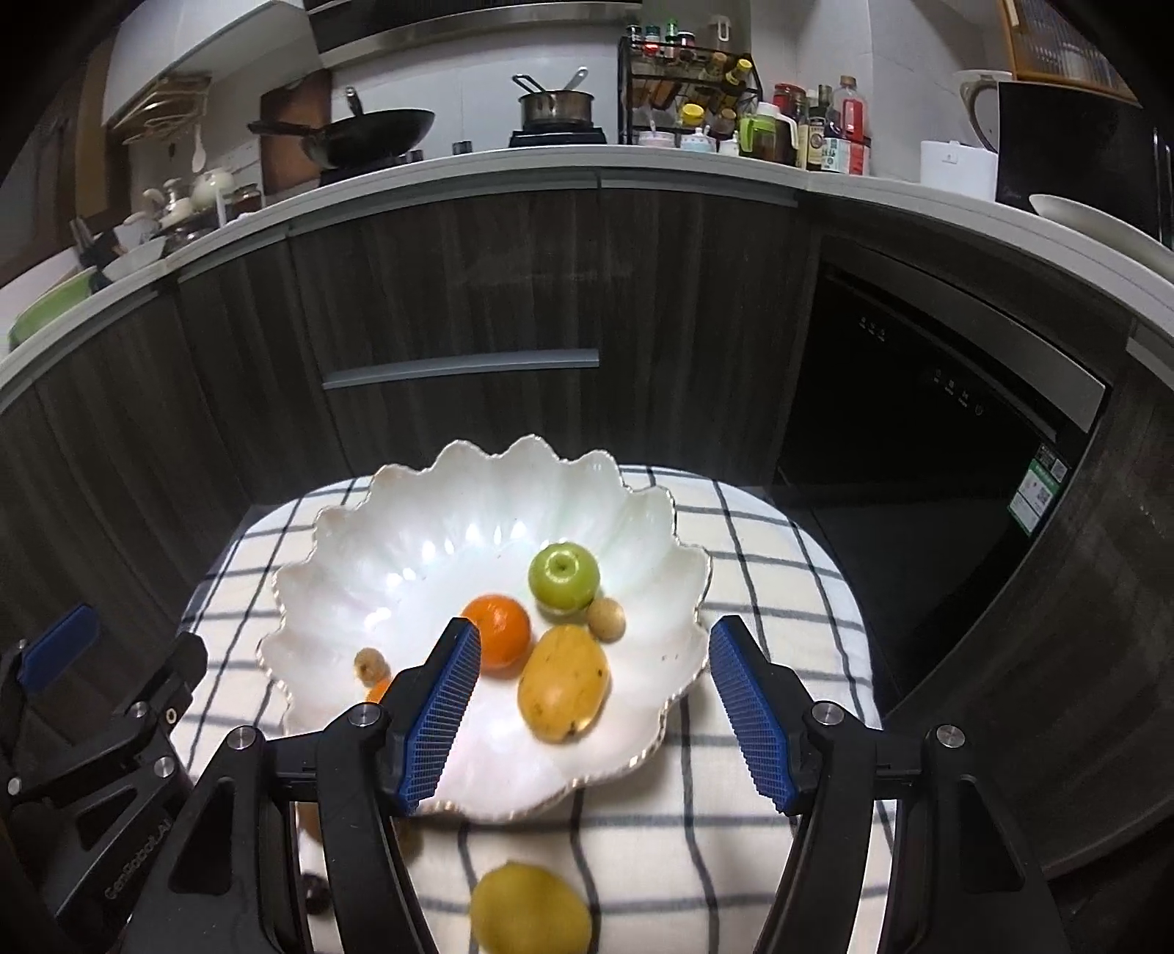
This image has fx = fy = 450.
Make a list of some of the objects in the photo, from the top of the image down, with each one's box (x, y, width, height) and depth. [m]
white scalloped bowl: [258, 435, 452, 388]; 0.325 m
green apple: [528, 542, 72, 71]; 0.284 m
orange fruit: [461, 594, 70, 77]; 0.259 m
small brown longan: [586, 597, 40, 46]; 0.281 m
small brown longan: [354, 647, 37, 42]; 0.249 m

